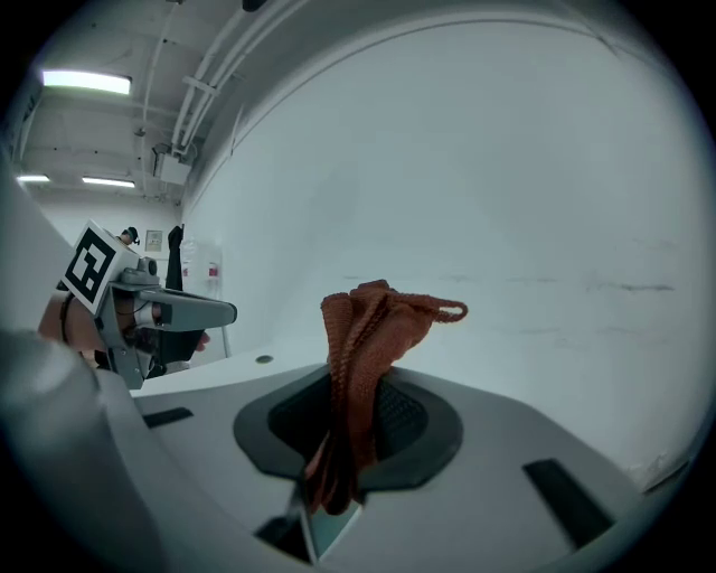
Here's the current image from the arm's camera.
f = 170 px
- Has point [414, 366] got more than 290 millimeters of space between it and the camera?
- yes
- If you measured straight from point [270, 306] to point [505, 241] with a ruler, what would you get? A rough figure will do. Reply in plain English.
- The direct distance between point [270, 306] and point [505, 241] works out to 841 millimeters.
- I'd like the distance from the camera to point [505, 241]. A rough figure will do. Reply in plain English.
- In camera coordinates, point [505, 241] has a depth of 286 millimeters.
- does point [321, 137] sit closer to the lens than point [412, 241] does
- no
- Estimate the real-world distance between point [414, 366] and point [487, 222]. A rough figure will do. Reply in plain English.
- Going straight from point [414, 366] to point [487, 222] covers 381 millimeters.
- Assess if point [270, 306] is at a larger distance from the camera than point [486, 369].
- yes
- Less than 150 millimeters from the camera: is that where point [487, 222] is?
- no
